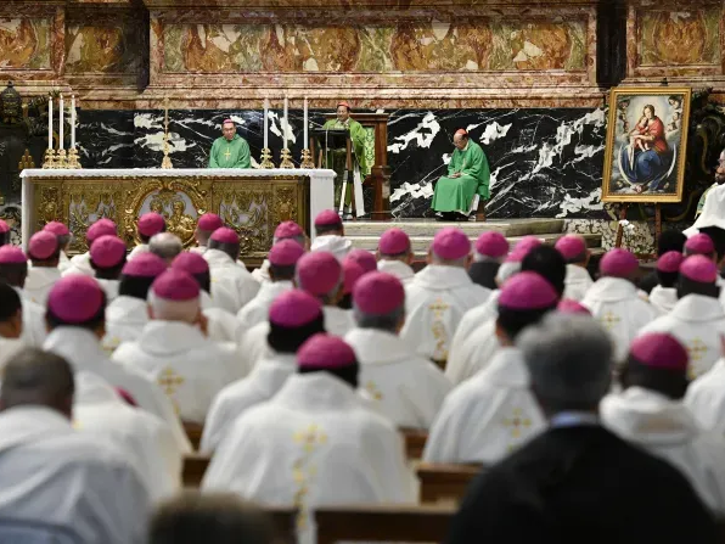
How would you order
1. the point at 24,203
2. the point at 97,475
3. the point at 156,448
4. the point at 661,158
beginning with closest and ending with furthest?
the point at 97,475 < the point at 156,448 < the point at 24,203 < the point at 661,158

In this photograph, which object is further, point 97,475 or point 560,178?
point 560,178

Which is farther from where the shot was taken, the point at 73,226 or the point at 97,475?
the point at 73,226

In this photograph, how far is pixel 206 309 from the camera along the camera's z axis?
17.3 m

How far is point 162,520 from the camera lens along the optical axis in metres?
5.11

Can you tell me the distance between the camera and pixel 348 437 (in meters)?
9.63

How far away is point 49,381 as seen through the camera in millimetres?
8227

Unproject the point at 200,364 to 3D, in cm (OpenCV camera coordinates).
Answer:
(-71, 41, 1371)

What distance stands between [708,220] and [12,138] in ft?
39.3

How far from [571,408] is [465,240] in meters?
12.4

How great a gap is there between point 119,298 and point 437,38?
27.5m

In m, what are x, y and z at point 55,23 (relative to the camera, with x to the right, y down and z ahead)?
(-4.25, -3.43, 43.19)

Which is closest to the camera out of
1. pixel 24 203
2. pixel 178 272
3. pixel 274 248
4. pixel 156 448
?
pixel 156 448

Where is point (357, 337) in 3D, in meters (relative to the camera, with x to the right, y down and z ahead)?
(-0.02, 0.27, 12.78)

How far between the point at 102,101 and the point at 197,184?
10023 mm

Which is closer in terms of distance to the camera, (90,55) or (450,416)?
(450,416)

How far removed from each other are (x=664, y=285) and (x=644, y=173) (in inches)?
780

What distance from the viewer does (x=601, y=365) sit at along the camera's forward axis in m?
6.91

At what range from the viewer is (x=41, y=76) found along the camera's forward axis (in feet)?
141

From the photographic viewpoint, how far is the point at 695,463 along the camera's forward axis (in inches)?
364

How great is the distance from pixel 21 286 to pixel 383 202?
22.2 m

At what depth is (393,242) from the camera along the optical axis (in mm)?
20937

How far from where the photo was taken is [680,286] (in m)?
17.5
